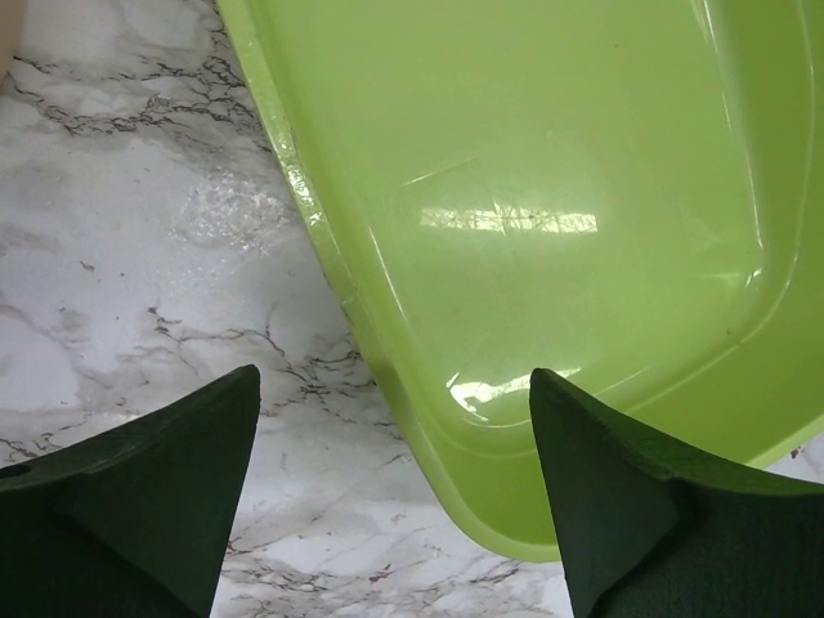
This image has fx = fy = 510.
TCP lateral offset to the green container at [573, 187] (cm; count right as positive):
+9.4
forward fingertip travel left to the green container at [573, 187] (cm):
15.2
